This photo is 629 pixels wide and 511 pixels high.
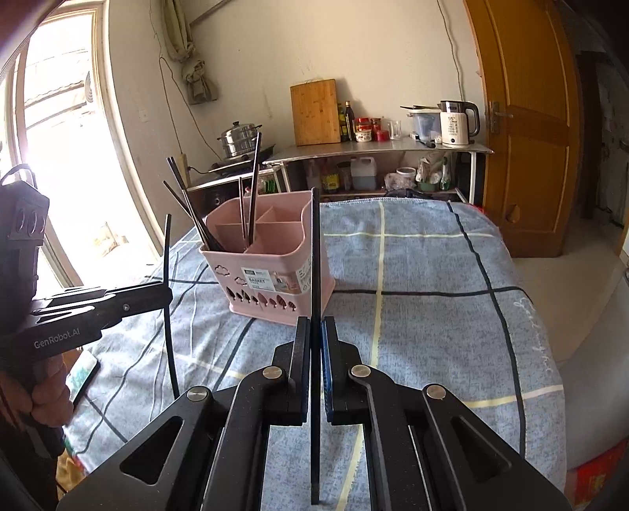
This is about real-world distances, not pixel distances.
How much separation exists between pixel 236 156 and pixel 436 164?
4.006ft

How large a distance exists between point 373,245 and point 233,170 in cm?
118.4

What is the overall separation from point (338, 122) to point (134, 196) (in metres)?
1.344

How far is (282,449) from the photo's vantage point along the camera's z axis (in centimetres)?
17.5

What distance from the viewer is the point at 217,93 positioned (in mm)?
1388

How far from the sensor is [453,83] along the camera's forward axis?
1.007m

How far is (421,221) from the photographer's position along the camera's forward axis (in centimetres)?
45.4

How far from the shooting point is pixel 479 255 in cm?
32.8

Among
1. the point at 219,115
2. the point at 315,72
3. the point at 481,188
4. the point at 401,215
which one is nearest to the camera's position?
the point at 401,215

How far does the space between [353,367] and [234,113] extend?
6.284 ft

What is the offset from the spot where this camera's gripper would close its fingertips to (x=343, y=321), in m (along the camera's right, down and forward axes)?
(0.036, 0.034, 0.163)

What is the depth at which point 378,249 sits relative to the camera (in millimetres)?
402

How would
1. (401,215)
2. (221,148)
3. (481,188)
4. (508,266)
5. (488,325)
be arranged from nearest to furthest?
(488,325) → (508,266) → (401,215) → (481,188) → (221,148)

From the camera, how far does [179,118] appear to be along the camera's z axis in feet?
4.114

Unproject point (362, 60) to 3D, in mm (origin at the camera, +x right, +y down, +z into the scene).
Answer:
(308, -1275, 1090)

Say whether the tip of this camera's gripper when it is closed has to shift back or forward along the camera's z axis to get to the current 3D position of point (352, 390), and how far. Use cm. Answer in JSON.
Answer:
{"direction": "back", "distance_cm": 5.6}

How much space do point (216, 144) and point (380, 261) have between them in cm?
179.9

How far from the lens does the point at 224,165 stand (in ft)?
4.279

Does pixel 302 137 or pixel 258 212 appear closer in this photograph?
pixel 258 212

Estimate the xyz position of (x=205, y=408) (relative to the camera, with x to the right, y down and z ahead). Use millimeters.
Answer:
(-33, 45, 60)

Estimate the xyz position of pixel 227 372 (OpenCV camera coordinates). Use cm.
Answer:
(-10.3, 13.1, 25.8)

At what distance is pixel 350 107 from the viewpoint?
4.197 feet

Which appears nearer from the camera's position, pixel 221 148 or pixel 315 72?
pixel 315 72

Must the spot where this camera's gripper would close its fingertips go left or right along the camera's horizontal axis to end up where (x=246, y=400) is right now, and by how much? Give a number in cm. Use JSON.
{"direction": "left", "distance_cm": 2.2}

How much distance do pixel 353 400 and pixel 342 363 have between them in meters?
0.018

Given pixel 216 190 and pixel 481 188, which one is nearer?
pixel 481 188

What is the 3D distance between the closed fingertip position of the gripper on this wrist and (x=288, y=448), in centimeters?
14.4
